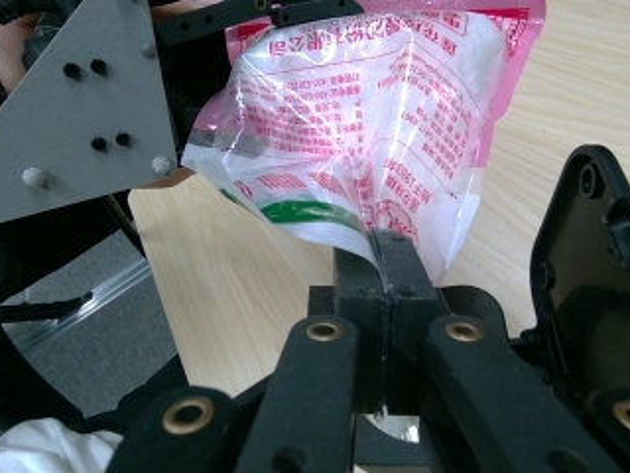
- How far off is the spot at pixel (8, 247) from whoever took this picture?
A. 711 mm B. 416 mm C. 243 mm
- B
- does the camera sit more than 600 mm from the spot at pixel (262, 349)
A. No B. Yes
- A
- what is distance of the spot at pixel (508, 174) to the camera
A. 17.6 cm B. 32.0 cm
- B
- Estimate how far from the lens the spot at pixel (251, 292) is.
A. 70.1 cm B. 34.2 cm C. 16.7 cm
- B
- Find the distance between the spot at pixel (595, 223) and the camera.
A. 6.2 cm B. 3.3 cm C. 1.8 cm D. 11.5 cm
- D
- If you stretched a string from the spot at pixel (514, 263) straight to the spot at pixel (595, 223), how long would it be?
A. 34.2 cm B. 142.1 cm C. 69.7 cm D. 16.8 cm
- D
